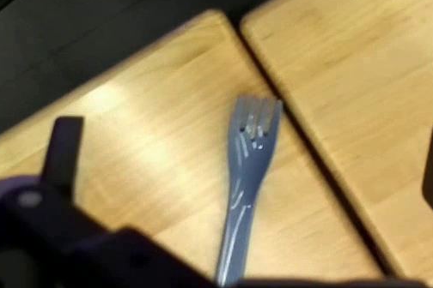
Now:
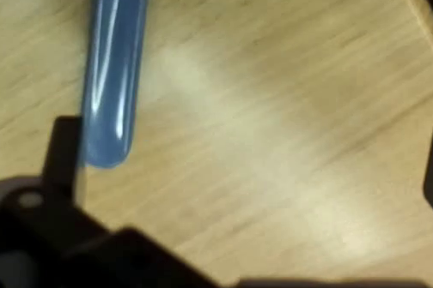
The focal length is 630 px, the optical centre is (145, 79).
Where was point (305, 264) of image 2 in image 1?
out of view
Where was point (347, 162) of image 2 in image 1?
out of view
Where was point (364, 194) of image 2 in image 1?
out of view
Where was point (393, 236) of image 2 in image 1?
out of view
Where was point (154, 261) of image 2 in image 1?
on the gripper
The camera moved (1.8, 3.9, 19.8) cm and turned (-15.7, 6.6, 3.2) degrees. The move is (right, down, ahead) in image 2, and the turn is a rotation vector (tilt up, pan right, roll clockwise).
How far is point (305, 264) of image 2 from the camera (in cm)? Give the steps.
Match in image 1: out of view, so can't triangulate
Estimated depth: about 22.7 cm
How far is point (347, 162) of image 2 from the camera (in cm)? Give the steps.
Match in image 1: out of view, so can't triangulate
Estimated depth: about 21.2 cm
